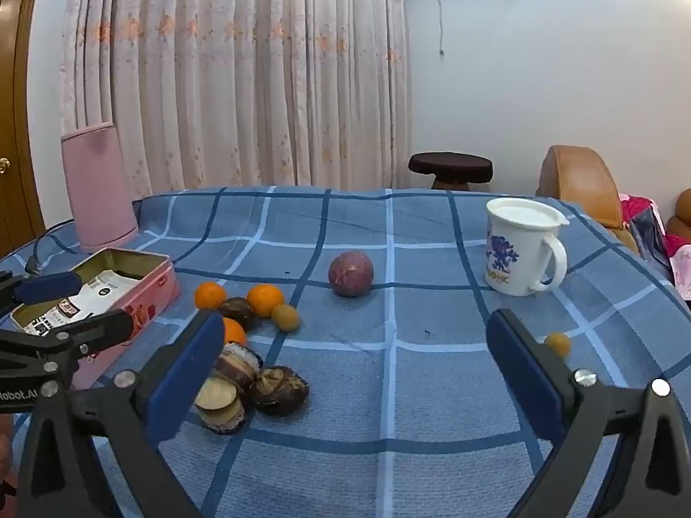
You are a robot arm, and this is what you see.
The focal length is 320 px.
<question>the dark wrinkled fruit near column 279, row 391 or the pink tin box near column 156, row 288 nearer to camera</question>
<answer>The dark wrinkled fruit</answer>
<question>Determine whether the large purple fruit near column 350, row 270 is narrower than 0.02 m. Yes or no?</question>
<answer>No</answer>
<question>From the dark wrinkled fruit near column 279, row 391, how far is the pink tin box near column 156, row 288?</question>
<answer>Approx. 0.205 m</answer>
